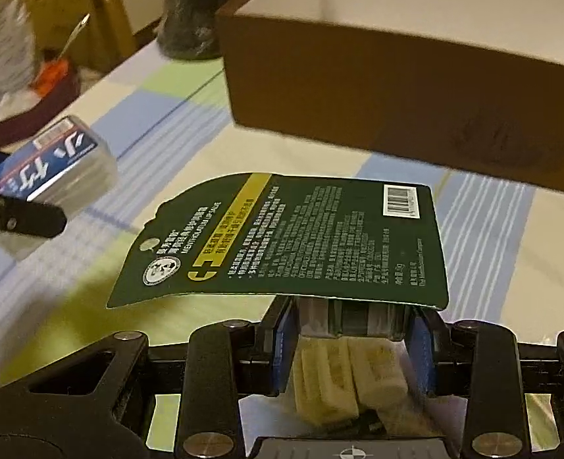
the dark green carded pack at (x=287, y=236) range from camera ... 0.140 m
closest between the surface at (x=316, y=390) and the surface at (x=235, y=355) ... the surface at (x=235, y=355)
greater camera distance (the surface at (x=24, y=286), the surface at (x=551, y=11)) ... the surface at (x=551, y=11)
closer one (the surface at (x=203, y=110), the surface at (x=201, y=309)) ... the surface at (x=201, y=309)
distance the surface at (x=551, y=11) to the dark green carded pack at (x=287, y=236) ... 0.486 m
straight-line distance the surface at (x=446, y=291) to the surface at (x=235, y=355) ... 0.053 m
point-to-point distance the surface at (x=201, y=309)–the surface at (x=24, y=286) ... 0.152 m
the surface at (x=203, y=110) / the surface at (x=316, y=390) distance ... 0.323 m
